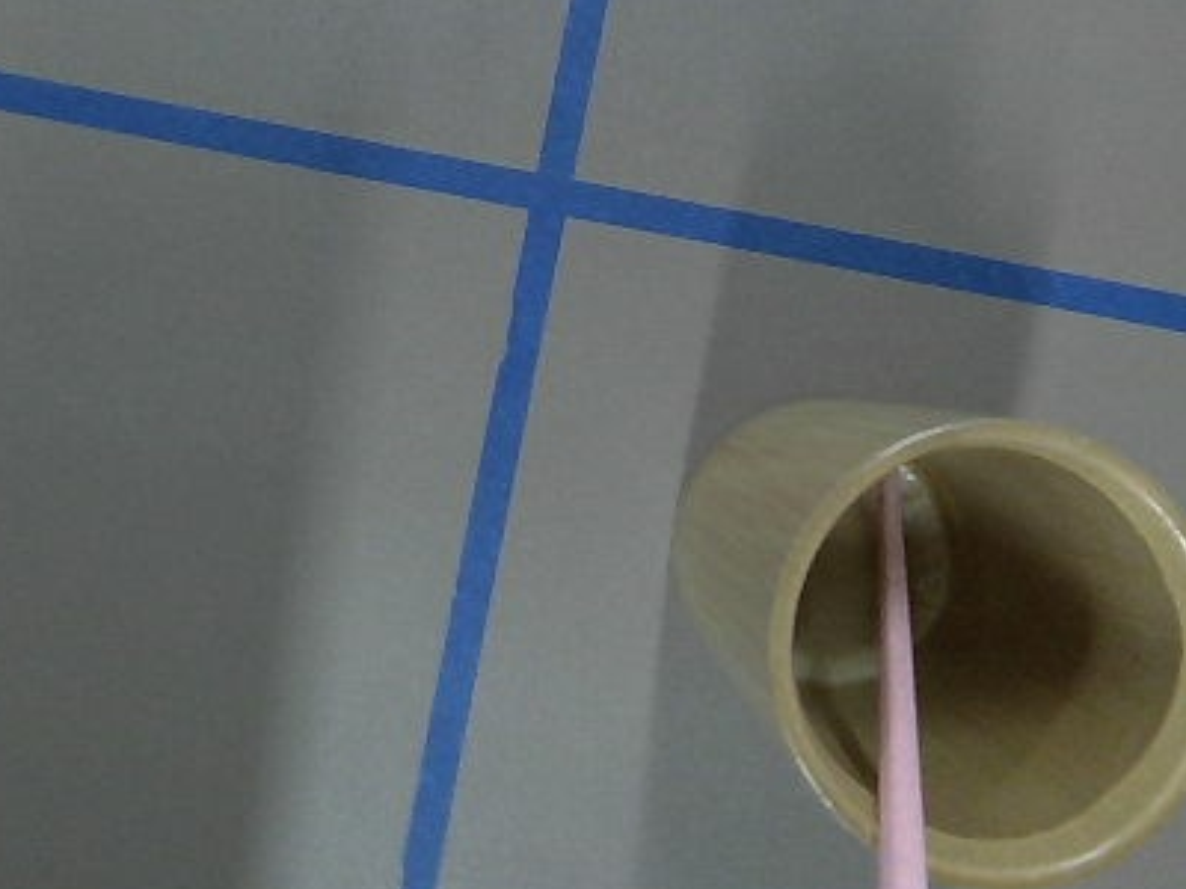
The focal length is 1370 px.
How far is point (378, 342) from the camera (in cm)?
36.3
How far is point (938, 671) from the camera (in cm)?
33.8
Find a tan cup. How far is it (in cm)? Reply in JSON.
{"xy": [1065, 591], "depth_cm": 29.3}
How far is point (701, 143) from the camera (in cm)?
36.7
